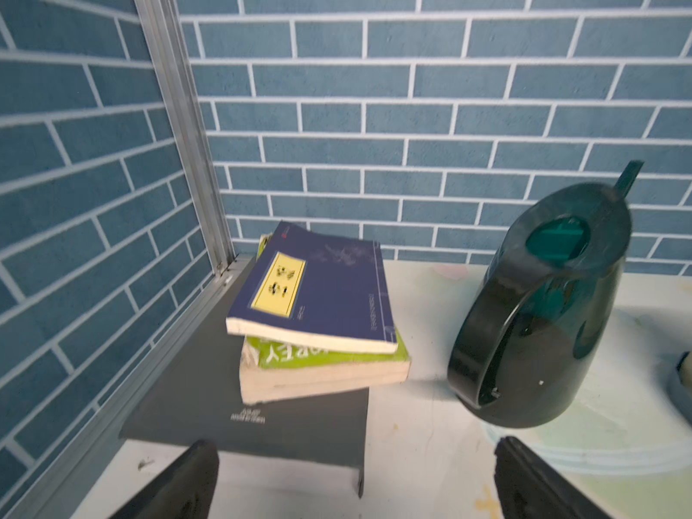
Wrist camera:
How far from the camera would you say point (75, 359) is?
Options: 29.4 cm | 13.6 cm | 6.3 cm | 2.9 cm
29.4 cm
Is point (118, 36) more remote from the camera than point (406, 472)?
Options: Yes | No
Yes
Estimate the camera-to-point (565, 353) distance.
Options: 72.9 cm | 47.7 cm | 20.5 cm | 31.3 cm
20.5 cm
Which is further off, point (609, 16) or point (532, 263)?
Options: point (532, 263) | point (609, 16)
point (609, 16)
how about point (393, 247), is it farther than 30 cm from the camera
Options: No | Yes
Yes
